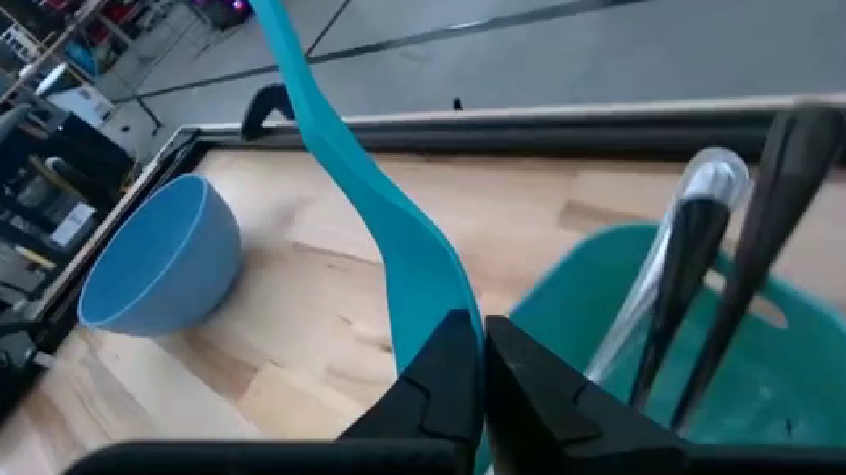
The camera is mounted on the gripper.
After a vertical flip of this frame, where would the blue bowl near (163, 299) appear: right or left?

Left

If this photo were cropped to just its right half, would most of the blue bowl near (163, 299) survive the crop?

No

